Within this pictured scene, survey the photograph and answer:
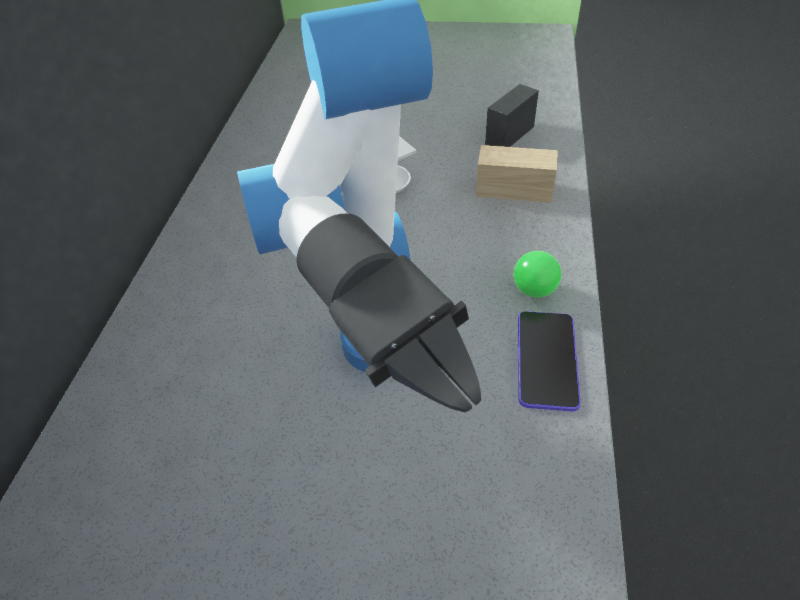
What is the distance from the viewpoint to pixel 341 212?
1.680 feet

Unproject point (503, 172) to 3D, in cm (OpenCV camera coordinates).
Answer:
(16.9, -20.9, 101.2)

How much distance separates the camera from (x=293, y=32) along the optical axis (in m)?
1.516

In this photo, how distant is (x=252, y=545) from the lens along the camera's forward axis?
0.673 meters

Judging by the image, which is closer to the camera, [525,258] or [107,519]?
[107,519]

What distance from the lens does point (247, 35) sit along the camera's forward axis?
1377mm

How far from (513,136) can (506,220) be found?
0.217 metres

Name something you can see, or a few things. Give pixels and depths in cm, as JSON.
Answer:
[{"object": "block", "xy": [516, 173], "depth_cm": 100.9}, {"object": "ball", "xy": [537, 274], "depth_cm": 85.0}]

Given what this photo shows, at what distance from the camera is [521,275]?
33.95 inches

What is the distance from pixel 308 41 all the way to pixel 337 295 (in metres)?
0.186

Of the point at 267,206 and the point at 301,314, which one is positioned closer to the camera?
the point at 267,206

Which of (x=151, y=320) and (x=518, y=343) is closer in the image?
(x=518, y=343)

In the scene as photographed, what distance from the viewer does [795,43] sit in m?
2.858

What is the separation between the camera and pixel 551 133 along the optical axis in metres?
1.176

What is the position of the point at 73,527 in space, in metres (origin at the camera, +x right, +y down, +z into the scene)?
(-0.367, 0.256, 0.695)

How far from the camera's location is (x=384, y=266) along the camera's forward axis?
471 mm

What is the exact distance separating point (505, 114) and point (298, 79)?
1.691 ft

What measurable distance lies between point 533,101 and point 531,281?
448mm
